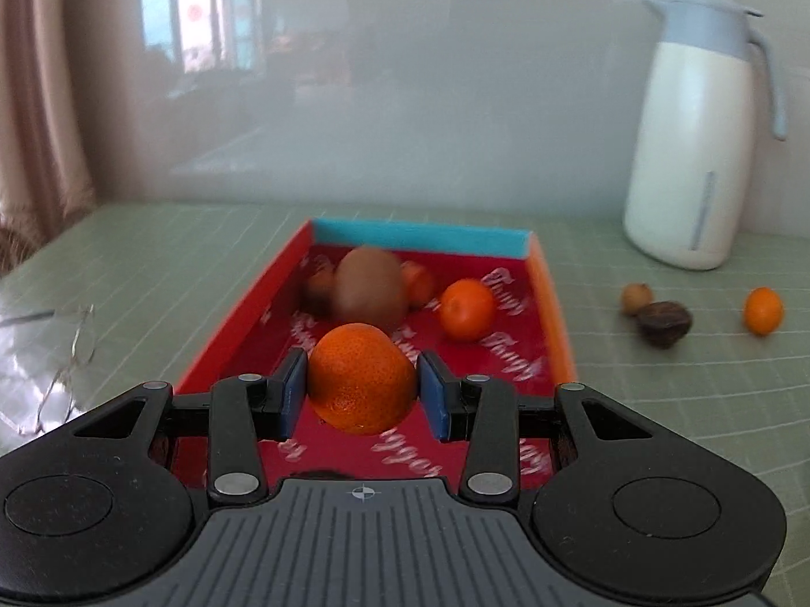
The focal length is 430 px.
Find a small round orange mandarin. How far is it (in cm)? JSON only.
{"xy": [468, 309], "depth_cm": 25.9}
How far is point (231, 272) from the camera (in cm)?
36.7
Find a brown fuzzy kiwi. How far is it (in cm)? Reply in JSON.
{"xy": [368, 289], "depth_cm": 26.1}
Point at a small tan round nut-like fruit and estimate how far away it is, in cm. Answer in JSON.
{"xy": [636, 298], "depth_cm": 27.6}
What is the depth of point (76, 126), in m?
0.516
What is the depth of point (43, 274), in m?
0.371
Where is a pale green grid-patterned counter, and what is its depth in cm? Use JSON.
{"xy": [203, 248], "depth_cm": 41.2}
